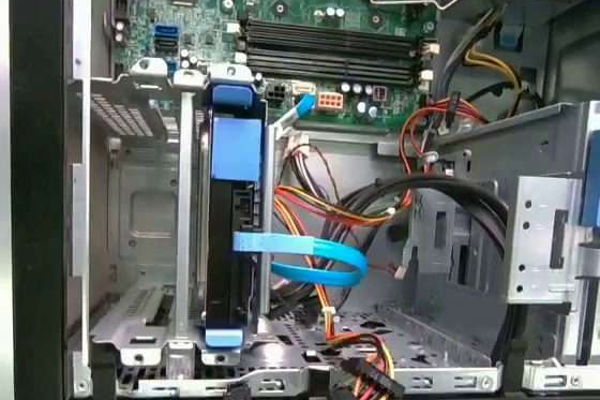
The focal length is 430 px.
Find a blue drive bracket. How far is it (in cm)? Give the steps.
Position in the image: (591, 187)
Edge pixels: (590, 137), (590, 226)
Size in pixels = 226 - 137 = 89 px
Real size ~ 4.3 cm
Depth = focal length * real size / size in pixels = 430 * 4.3 / 89 = 20.8 cm
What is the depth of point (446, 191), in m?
0.275
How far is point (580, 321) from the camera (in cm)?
21.1
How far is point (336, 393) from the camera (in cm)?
15.0
